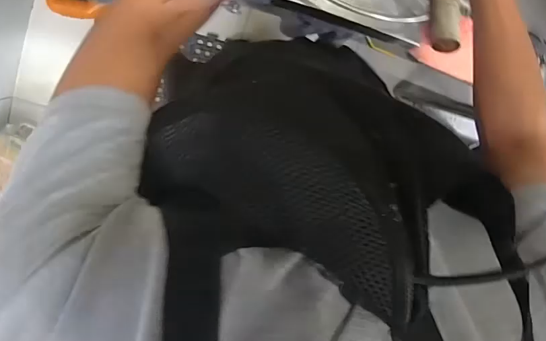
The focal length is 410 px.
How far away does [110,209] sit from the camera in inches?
8.20

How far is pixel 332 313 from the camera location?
7.95 inches

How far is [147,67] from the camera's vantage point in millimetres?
295

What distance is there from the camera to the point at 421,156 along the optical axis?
9.81 inches

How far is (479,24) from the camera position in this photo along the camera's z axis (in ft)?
1.286
